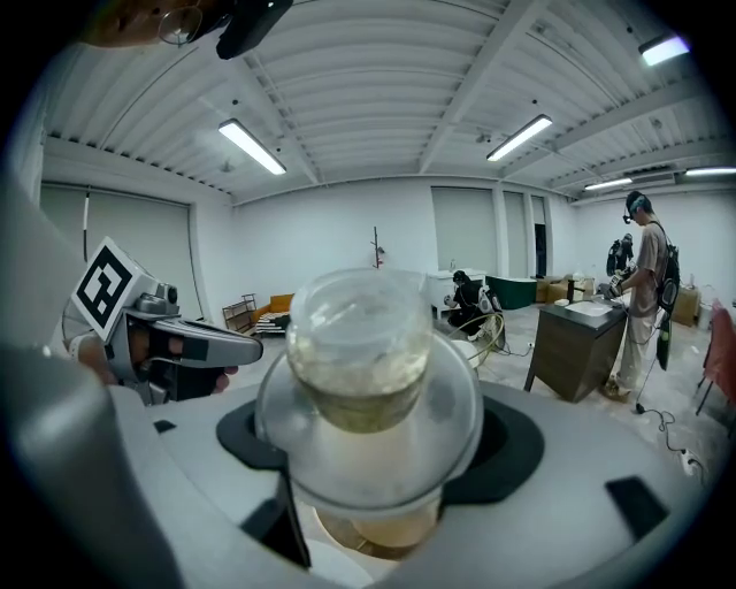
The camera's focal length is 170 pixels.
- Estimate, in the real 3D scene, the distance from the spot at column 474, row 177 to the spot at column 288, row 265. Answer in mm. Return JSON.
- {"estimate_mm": 4247}
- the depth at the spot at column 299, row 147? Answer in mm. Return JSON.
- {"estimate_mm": 1843}
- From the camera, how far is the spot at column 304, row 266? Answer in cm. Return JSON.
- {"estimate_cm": 320.8}
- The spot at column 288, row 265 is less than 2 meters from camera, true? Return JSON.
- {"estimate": false}
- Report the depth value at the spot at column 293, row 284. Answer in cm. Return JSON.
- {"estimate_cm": 326.8}
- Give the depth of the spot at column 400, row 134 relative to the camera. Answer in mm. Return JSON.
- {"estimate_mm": 1868}
